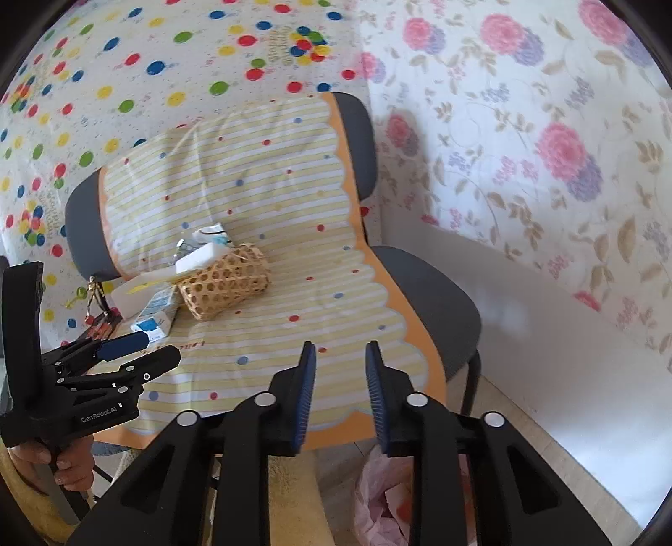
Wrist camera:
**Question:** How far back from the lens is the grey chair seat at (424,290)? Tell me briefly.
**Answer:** 0.362 m, roughly.

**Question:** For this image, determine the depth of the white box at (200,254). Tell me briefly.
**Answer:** About 0.396 m.

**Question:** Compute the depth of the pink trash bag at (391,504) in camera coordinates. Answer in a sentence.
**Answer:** The depth is 0.381 m.

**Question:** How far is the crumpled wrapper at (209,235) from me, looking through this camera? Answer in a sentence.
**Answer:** I'd estimate 0.447 m.

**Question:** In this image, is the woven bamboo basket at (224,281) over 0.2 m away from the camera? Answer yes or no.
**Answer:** Yes

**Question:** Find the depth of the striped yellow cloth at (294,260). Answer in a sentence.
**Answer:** That's 0.526 m.

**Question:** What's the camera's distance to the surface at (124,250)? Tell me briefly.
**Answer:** Somewhere near 0.428 m.

